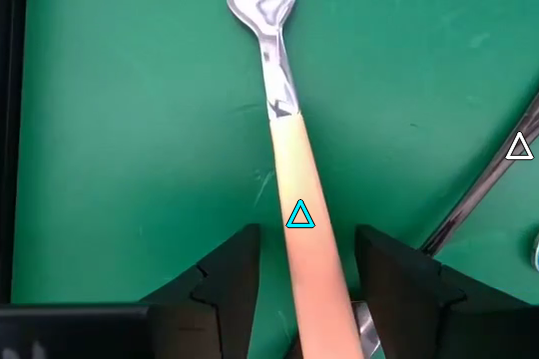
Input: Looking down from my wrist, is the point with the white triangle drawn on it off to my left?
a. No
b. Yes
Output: a
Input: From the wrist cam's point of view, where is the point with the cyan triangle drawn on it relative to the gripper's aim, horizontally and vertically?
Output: left 4 millimetres, up 14 millimetres
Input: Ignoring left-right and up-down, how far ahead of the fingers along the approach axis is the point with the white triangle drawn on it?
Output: 7 millimetres
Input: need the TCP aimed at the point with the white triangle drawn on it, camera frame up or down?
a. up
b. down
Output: a
